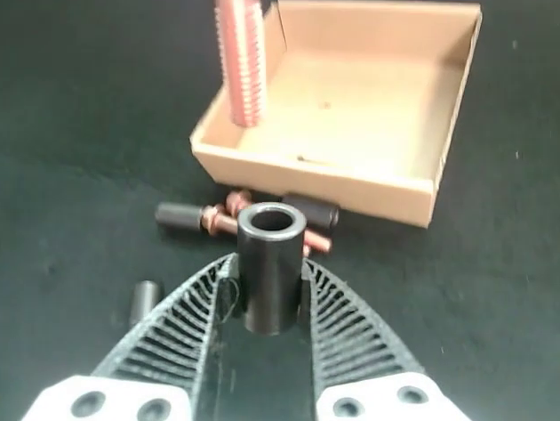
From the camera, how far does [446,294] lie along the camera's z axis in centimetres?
22.1

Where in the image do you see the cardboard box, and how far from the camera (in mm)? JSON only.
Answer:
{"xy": [316, 179], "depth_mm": 237}

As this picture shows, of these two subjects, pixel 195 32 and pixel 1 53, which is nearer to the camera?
pixel 195 32

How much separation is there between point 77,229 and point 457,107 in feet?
0.915

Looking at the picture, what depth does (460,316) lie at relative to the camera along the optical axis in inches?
8.40

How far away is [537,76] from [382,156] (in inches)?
4.95

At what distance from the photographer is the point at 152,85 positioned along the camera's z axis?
14.73 inches

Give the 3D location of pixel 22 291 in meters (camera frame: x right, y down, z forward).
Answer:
(-0.182, 0.057, 0.288)

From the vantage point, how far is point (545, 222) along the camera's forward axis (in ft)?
0.748

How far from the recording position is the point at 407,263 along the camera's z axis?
0.235 meters

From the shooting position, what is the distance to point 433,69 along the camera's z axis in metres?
0.304

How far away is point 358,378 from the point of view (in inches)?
3.27

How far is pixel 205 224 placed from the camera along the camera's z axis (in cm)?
26.6

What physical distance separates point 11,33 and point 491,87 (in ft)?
1.752

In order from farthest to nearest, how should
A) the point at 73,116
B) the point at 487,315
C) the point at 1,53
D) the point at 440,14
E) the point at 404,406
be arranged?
1. the point at 1,53
2. the point at 73,116
3. the point at 440,14
4. the point at 487,315
5. the point at 404,406

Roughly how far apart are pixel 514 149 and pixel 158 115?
27.7 centimetres

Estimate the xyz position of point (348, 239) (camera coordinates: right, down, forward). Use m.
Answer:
(0.043, 0.018, 0.251)

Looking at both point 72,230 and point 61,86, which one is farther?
point 61,86
